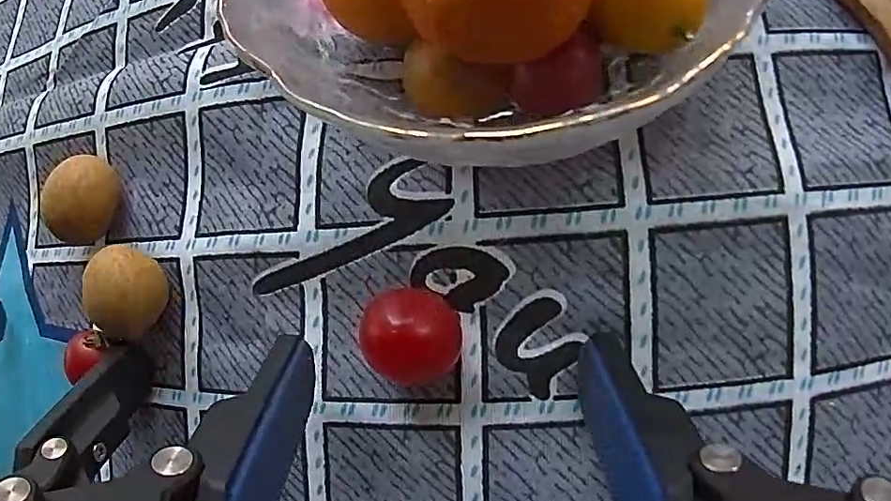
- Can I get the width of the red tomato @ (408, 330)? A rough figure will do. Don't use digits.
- Two centimetres
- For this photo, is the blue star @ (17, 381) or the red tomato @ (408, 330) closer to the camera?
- The red tomato
